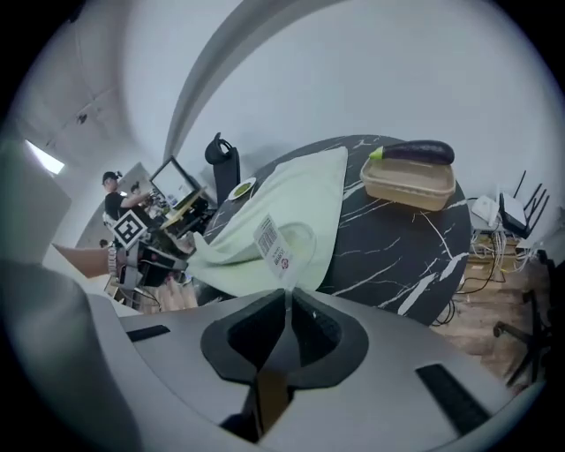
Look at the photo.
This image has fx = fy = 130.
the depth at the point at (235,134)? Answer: 0.907 m
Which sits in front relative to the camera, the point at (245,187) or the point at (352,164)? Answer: The point at (352,164)
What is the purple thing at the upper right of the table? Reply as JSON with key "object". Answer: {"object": "eggplant"}
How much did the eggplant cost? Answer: Can't tell from the photo
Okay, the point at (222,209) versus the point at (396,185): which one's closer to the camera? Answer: The point at (396,185)
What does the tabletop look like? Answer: Black with white marble-like veins
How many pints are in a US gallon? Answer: There are 8 pints in a US gallon.
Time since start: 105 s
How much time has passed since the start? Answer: 105 seconds
